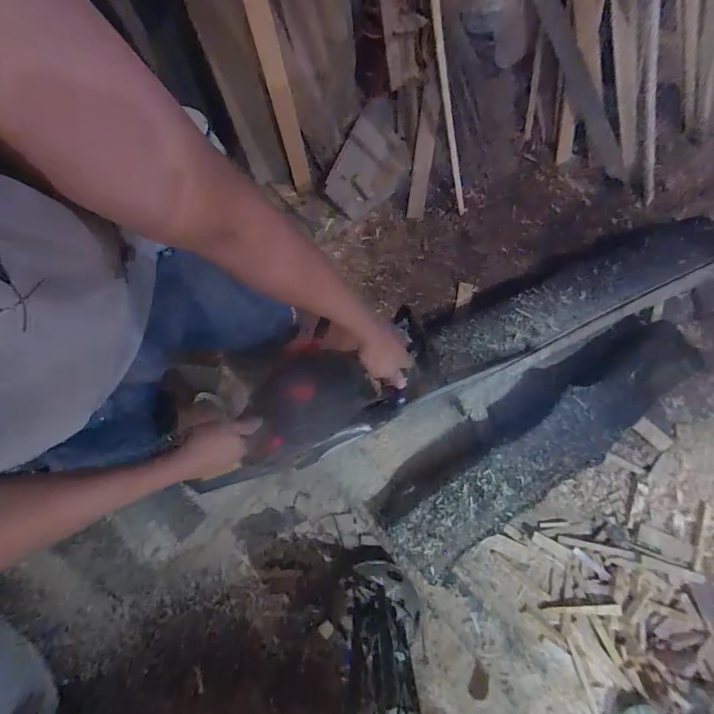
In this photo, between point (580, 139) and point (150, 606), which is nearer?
point (580, 139)

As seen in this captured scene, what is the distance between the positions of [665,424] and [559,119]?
979 mm

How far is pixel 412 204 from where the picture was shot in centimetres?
125.0

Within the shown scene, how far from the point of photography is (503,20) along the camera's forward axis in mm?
1014

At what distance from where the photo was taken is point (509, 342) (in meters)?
1.04

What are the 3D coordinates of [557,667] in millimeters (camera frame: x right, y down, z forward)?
(503, 782, 971)

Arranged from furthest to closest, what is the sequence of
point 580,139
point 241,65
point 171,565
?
point 171,565, point 580,139, point 241,65

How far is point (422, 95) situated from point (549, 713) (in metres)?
1.64

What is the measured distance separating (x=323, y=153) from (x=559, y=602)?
54.99 inches

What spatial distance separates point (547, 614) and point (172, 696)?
1.32 meters

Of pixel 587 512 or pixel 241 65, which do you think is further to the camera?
pixel 587 512

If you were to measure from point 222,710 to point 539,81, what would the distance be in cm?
233.6

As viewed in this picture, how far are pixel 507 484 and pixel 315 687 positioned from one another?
3.718 ft

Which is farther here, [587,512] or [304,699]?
[304,699]

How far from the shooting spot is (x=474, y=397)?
41.29 inches

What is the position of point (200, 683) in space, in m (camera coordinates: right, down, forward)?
(-0.571, 1.187, 1.403)

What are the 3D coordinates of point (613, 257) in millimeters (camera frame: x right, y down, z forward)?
(744, -289, 1120)

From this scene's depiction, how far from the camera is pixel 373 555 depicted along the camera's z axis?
150.4 cm

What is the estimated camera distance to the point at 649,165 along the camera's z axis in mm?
1191

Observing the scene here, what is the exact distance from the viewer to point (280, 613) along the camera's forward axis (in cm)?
153.3

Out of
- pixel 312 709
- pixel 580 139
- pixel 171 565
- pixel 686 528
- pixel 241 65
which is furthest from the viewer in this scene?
pixel 171 565

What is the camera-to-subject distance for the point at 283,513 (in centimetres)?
155.3

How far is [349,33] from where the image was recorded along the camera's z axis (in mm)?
1031
